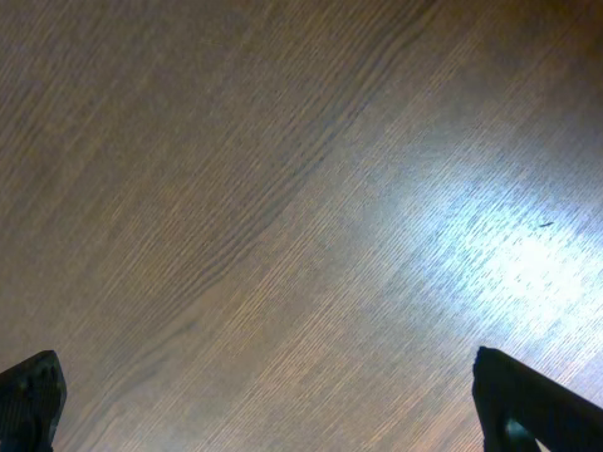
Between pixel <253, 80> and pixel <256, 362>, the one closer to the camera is pixel <253, 80>.
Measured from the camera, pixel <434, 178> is 30.8 centimetres away.
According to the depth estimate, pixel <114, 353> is 30.2 centimetres from the camera.
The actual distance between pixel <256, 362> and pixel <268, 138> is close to 17.3 centimetres.
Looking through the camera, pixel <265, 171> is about 29.0 centimetres away.
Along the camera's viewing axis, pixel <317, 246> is 30.7 centimetres out.
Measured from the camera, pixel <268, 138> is 28.6 centimetres away.
